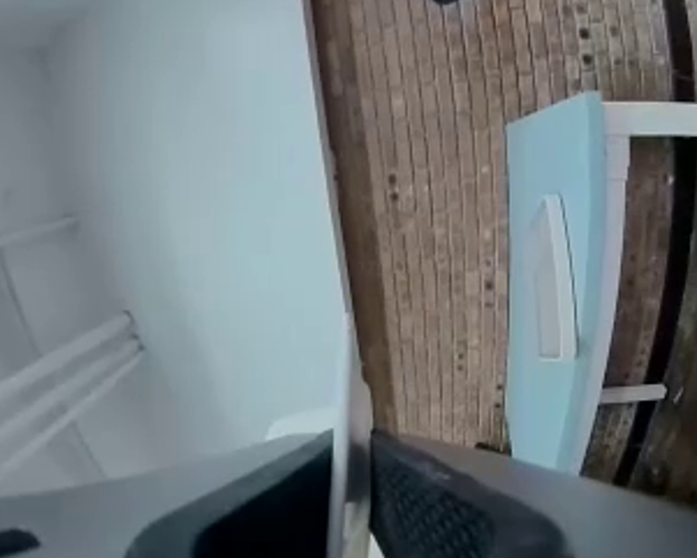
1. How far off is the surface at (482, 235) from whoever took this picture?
approximately 1.30 m
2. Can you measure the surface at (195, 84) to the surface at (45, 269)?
approximately 1.33 m
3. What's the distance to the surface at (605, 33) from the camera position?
approximately 0.90 m
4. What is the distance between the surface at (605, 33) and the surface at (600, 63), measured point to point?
approximately 0.12 m
